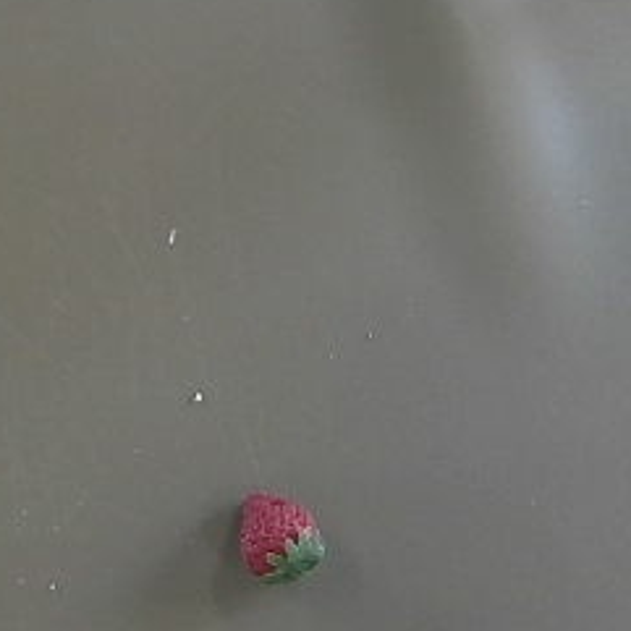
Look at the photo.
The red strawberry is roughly 1.2 inches across.
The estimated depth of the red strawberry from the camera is 18.6 inches.
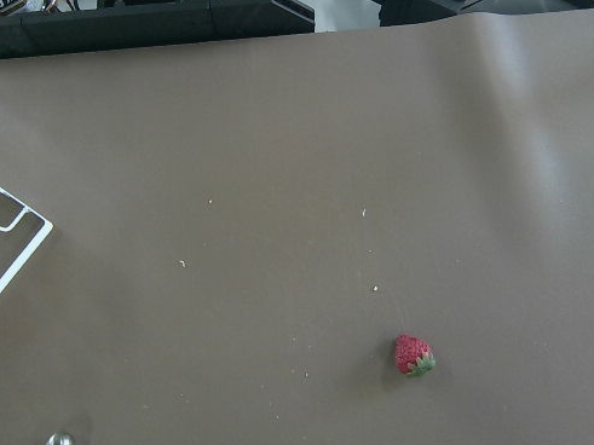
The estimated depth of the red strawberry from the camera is 18.3 inches.
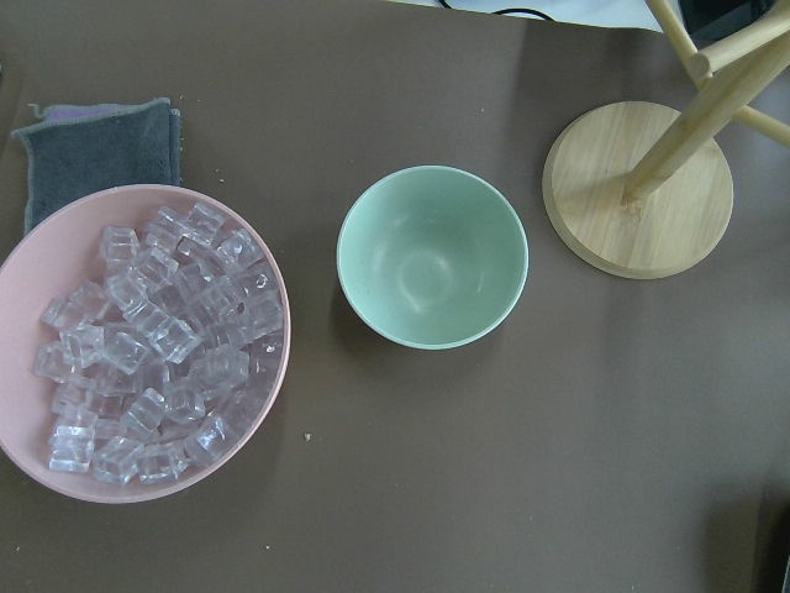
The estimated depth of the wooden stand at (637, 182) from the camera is 17.1 inches.
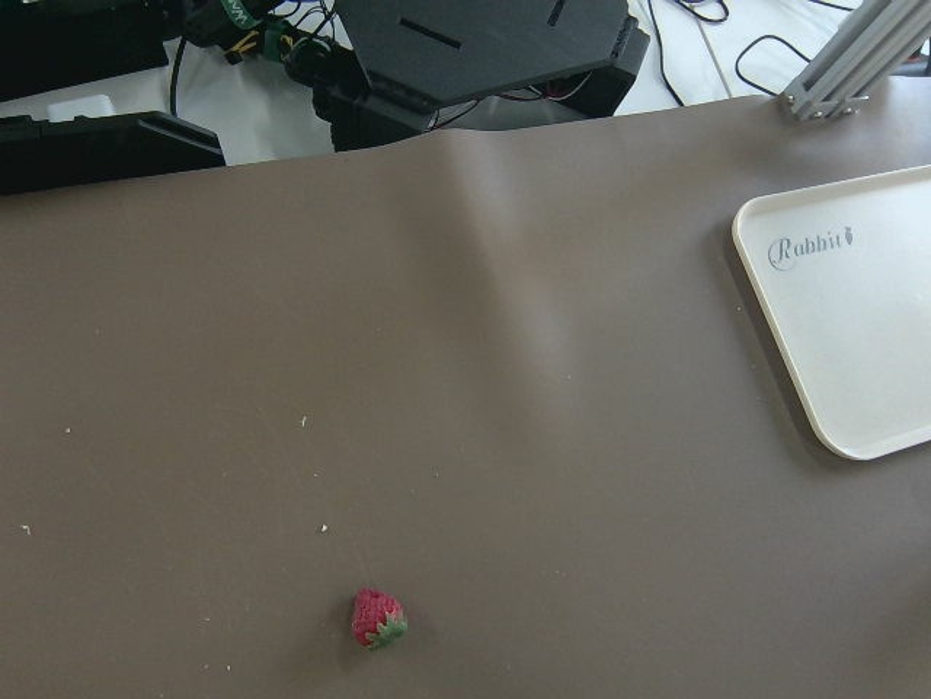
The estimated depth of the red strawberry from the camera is 15.7 inches.
